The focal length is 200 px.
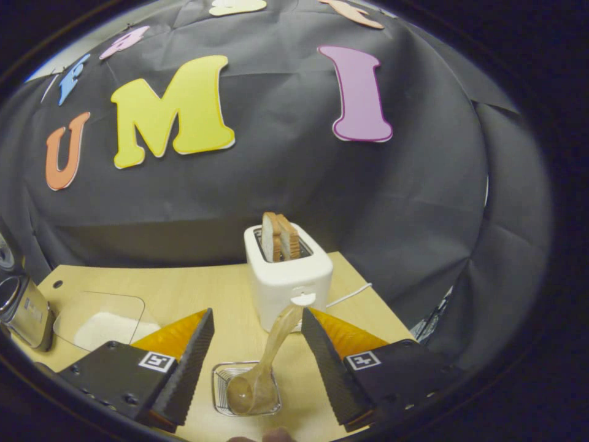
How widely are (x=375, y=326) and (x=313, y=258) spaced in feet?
0.66

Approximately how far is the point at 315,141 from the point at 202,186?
0.26 m

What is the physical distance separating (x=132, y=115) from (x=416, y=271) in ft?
2.99

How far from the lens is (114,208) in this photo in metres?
0.39

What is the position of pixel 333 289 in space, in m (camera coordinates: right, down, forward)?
(0.091, 0.165, 0.414)

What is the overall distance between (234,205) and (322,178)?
0.20 meters

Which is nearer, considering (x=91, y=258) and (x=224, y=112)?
(x=224, y=112)

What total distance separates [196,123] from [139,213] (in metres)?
0.29

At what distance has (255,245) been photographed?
0.33m

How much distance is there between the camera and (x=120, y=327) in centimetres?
21.4

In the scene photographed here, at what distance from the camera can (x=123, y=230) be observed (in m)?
0.41

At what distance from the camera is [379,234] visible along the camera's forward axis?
50.8 cm

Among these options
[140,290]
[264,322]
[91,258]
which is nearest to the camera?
[264,322]

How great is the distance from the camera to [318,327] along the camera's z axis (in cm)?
10.8

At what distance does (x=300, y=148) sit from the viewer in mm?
382

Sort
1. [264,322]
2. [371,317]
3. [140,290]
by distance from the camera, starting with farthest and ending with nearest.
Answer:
1. [140,290]
2. [371,317]
3. [264,322]

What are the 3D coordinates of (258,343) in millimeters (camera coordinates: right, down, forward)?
(-49, 229, 274)

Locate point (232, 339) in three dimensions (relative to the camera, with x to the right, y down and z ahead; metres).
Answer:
(-0.097, 0.230, 0.277)

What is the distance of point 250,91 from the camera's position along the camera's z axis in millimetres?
329

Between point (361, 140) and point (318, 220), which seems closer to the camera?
point (361, 140)

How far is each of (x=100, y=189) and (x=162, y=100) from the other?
33.3 cm

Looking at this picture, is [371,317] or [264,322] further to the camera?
[371,317]

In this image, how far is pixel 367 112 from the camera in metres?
0.35
